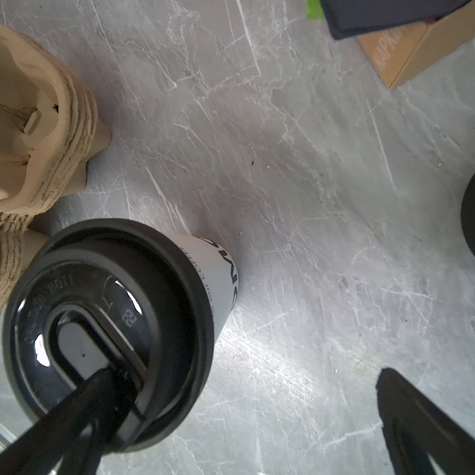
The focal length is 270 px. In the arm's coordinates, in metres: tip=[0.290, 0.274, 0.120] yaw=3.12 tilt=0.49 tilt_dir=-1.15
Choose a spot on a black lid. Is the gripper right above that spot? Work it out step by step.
Black lid: at (108, 302)
Spot straight below the gripper: (275, 296)
Offset right in the image ≈ -0.047 m
Offset up in the image ≈ 0.026 m (measured parallel to the ground, though from here the point appears below the landing spot)
Image right, in the arm's axes = (cos(yaw), sin(yaw)) = (cos(3.12), sin(3.12)) = (-1.000, 0.022)
Image up, in the arm's axes = (-sin(yaw), cos(yaw)) = (-0.022, -1.000)
Move = offset right × image right + offset up × image up = -0.047 × (-1.000, 0.022) + 0.026 × (-0.022, -1.000) = (0.046, -0.027) m
Goal = tip + move = (0.290, 0.274) + (0.046, -0.027) = (0.336, 0.247) m
Length of the move = √(0.046² + (-0.027)²) = 0.053 m
Lined up (within 0.02 m)? 0.053 ≥ 0.02, so no
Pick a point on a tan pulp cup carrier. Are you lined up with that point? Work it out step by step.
Tan pulp cup carrier: at (18, 131)
Spot straight below the gripper: (275, 296)
Offset right in the image ≈ -0.210 m
Offset up in the image ≈ 0.124 m
Image right, in the arm's axes = (cos(yaw), sin(yaw)) = (cos(3.12), sin(3.12)) = (-1.000, 0.022)
Image up, in the arm's axes = (-sin(yaw), cos(yaw)) = (-0.022, -1.000)
Move = offset right × image right + offset up × image up = -0.210 × (-1.000, 0.022) + 0.124 × (-0.022, -1.000) = (0.207, -0.129) m
Goal = tip + move = (0.290, 0.274) + (0.207, -0.129) = (0.497, 0.145) m
Length of the move = √(0.207² + (-0.129)²) = 0.244 m
Lined up (within 0.02 m)? 0.244 ≥ 0.02, so no
